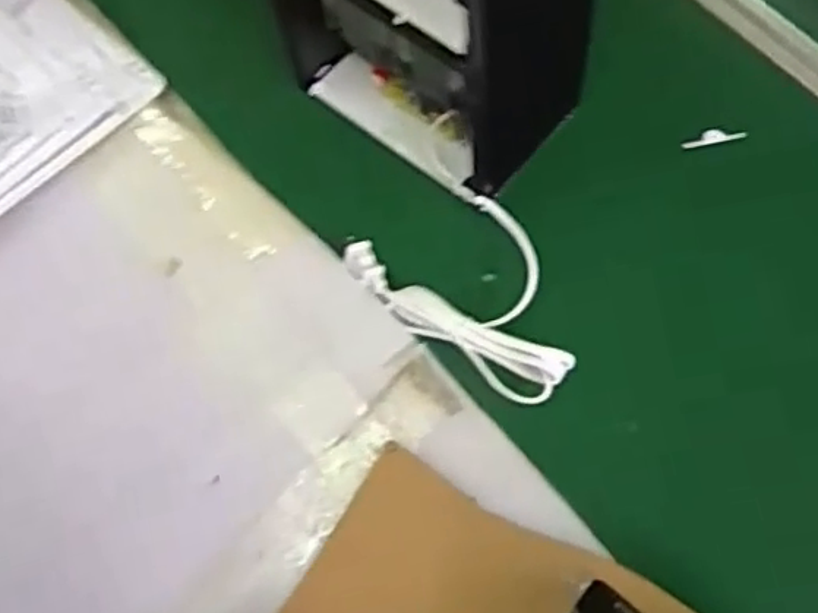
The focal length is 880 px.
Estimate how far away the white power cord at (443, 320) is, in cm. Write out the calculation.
Opposite edges: (362, 239), (530, 406)
Real size ≈ 18.1 cm
Size in the image = √((530 − 362)² + (406 − 239)²) = 237 px
Depth = focal length × real size ÷ size in the image = 880 × 18.1 ÷ 237 = 67.2 cm
